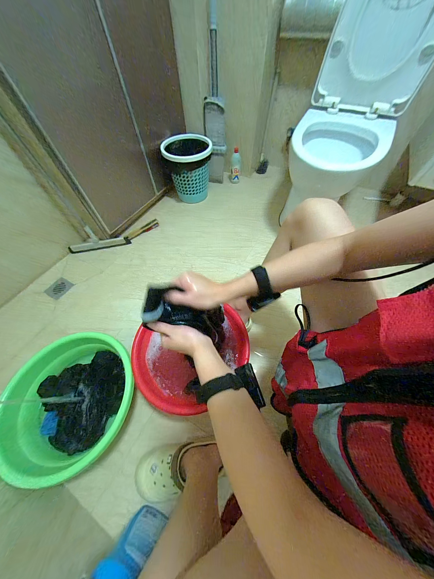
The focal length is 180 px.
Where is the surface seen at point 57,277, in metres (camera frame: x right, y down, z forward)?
(-0.761, -0.055, 0.875)

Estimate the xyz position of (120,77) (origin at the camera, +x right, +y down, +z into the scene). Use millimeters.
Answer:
(-369, -814, 704)

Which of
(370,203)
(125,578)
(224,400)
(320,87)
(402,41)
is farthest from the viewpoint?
(370,203)

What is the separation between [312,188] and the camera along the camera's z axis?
86.1cm

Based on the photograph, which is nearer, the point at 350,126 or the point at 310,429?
the point at 310,429

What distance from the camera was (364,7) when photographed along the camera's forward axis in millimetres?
611

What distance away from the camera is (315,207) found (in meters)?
0.418

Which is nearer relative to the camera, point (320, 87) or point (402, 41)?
point (402, 41)

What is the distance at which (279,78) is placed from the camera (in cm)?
100.7

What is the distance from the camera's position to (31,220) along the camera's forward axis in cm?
80.2

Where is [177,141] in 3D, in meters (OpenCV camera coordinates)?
(-0.220, -0.825, 1.023)

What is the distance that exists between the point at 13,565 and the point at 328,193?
1420mm

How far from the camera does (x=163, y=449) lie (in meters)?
0.535

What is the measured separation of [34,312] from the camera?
31.47 inches

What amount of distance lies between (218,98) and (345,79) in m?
0.539

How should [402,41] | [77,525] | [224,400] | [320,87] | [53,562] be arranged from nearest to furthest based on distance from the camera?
[224,400]
[53,562]
[77,525]
[402,41]
[320,87]

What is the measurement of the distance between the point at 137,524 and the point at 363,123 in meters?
1.497

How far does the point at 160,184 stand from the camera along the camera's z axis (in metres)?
1.038

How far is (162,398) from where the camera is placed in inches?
20.42

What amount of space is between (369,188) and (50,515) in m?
1.768

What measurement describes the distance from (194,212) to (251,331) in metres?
0.776

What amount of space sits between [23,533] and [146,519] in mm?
236

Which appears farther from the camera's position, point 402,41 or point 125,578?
point 402,41
